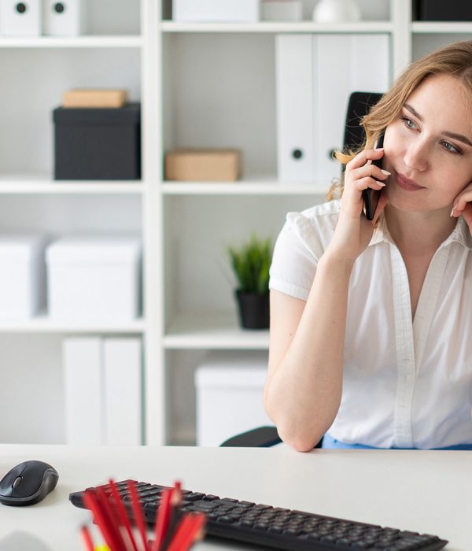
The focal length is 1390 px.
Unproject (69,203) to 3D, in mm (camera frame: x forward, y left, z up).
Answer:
(4640, 553, 239)

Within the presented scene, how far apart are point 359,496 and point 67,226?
10.4 feet

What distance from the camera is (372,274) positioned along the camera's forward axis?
242 cm

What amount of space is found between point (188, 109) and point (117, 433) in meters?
1.07

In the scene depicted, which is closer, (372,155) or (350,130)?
(372,155)

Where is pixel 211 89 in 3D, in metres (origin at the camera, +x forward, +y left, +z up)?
(4.52, 0.08, 0.60)

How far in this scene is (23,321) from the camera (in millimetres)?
4256

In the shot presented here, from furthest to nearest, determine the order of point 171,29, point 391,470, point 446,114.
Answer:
point 171,29
point 446,114
point 391,470

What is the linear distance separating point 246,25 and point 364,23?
34 cm

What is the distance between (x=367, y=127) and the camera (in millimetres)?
2436

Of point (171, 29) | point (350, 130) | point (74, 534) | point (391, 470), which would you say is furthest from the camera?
point (171, 29)

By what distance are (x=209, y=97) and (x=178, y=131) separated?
15cm

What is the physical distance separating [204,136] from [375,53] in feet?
2.51

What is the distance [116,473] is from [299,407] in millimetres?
497

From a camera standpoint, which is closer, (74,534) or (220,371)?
(74,534)

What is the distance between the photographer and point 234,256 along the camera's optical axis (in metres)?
4.33

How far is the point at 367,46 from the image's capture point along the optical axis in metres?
4.01

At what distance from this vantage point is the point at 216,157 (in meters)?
4.15

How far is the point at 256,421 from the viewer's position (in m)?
4.20

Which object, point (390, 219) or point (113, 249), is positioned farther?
point (113, 249)

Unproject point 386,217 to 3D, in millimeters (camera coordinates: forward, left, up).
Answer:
(2460, -266, 102)

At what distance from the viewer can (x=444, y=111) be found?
7.24 ft

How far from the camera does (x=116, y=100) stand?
4.10 metres
